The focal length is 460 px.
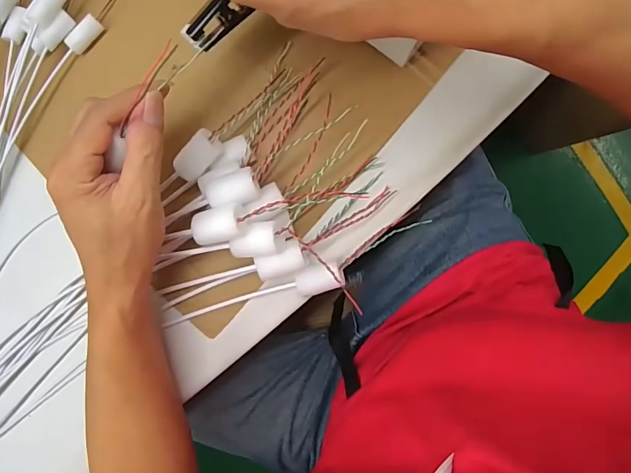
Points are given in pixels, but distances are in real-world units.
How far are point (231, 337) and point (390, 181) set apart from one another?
6.82 inches

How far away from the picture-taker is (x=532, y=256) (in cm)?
49.4

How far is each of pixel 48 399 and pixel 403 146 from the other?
0.40 metres

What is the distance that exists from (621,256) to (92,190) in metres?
1.26

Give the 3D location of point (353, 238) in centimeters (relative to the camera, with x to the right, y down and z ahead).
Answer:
(2.8, 0.1, 33.7)

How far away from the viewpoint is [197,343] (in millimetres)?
350

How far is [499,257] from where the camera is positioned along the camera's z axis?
0.46m

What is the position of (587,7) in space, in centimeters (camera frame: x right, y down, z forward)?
(11.8, -9.5, 14.9)

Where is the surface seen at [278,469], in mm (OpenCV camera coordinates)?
(-43, 298, 523)

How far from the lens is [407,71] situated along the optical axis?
33.0 centimetres

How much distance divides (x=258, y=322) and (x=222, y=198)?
0.366ft

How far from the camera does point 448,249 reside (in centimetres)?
46.8

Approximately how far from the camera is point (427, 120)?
13.17 inches

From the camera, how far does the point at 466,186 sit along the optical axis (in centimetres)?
47.7

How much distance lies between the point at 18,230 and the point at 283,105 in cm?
26.8

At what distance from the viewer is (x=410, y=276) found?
1.594ft

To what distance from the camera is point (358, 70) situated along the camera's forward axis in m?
0.33
